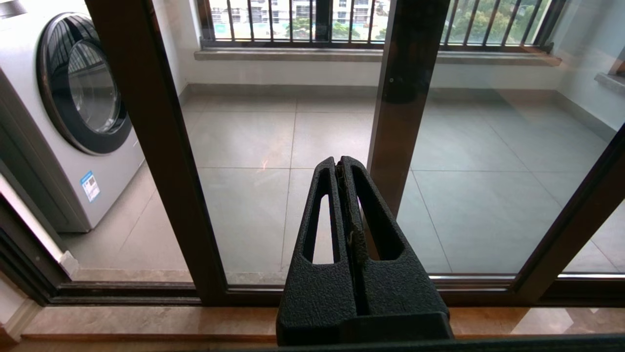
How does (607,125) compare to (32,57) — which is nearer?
(607,125)

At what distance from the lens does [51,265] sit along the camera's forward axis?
3.129 feet

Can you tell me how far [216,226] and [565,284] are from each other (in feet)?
3.25

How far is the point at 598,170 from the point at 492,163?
0.619 ft

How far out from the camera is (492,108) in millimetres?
526

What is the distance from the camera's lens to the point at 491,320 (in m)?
0.88

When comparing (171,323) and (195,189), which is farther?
(171,323)

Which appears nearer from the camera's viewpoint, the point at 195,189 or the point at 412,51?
the point at 412,51

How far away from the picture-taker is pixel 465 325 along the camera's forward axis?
87.4 cm

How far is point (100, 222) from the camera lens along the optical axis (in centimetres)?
123.3

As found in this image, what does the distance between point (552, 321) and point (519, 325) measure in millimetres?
101

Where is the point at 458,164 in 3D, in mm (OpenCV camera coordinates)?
(286, -24, 611)

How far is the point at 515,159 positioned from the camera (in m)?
0.59

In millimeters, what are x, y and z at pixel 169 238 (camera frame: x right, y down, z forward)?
(-535, 234, 1187)

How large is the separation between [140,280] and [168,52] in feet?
2.70

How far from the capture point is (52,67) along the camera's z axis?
91.8 centimetres

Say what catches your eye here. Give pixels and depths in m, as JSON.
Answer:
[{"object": "bottom track", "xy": [147, 293], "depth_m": 0.980}]

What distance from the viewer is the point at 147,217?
49.93 inches
